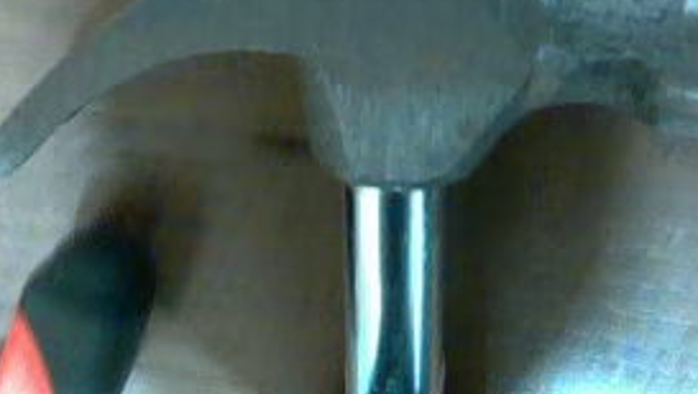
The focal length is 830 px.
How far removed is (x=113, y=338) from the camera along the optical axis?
0.089 metres

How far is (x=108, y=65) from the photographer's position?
0.272ft

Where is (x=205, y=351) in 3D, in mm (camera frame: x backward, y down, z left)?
(-95, 17, 16)

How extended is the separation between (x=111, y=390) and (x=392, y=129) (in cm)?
4.4

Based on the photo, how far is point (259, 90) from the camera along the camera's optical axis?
0.270 ft

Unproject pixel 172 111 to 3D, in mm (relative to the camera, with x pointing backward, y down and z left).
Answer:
(-84, -9, 18)

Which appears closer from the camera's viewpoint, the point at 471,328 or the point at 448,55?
the point at 448,55

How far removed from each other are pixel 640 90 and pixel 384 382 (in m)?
0.037

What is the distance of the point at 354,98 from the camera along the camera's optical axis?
72 millimetres

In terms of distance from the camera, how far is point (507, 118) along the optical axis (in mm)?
71

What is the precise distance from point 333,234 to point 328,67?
0.072ft

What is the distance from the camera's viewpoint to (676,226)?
3.25 inches

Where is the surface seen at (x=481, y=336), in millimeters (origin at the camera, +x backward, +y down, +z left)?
(-90, 15, -15)

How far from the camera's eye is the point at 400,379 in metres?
0.082

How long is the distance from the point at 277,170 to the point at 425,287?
0.76 inches

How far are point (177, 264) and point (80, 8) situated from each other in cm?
2.8

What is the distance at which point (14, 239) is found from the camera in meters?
0.093

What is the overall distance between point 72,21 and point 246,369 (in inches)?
1.65

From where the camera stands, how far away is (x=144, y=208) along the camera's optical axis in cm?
8.9
